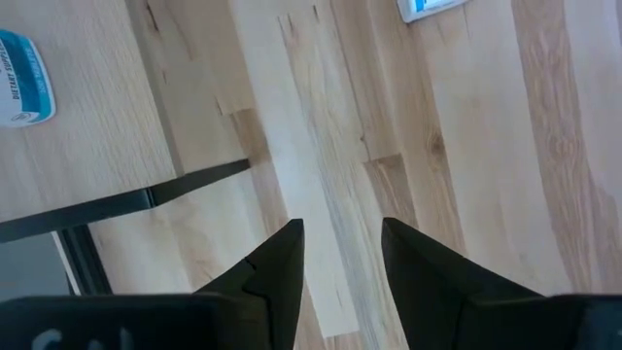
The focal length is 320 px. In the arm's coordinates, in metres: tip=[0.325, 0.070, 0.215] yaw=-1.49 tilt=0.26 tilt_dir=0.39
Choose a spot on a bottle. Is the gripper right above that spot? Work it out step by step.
Bottle: pixel (26, 96)
Where the gripper would land: (341, 175)
Error right in the picture: about -0.172 m
Error up in the picture: about 0.057 m
Picture right, in the arm's axes = (cos(yaw), sin(yaw)) = (cos(-1.49), sin(-1.49)) = (0.081, -0.997)
Picture up, in the arm's axes = (-sin(yaw), cos(yaw)) = (0.997, 0.081)
Move = error right * picture right + error up * picture up = -0.172 * (0.081, -0.997) + 0.057 * (0.997, 0.081) = (0.043, 0.176) m
Goal = tip + move = (0.325, 0.070) + (0.043, 0.176) = (0.368, 0.246) m
Distance to move = sqrt(0.043^2 + 0.176^2) = 0.181 m
Lined up (within 0.02 m)? 0.181 >= 0.02, so no
